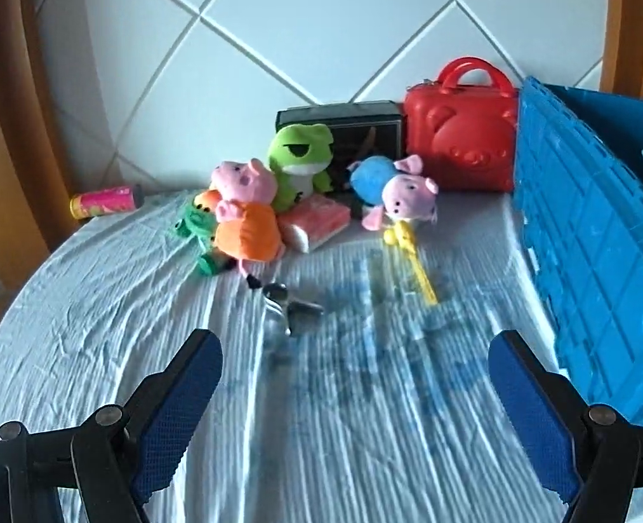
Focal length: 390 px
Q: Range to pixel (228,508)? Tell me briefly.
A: About 36.7 cm from the camera.
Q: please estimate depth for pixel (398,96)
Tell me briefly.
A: Close to 86.5 cm.
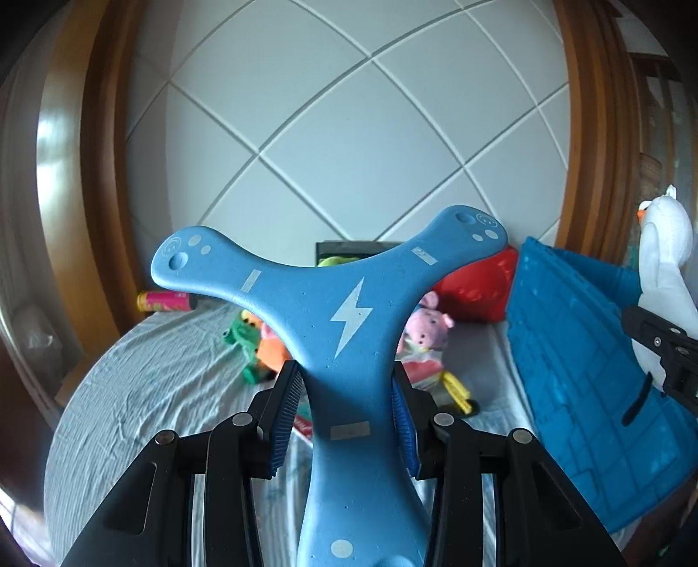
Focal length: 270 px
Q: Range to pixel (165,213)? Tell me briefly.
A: About 66.6 cm from the camera.
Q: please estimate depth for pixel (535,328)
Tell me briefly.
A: Close to 40.7 cm.
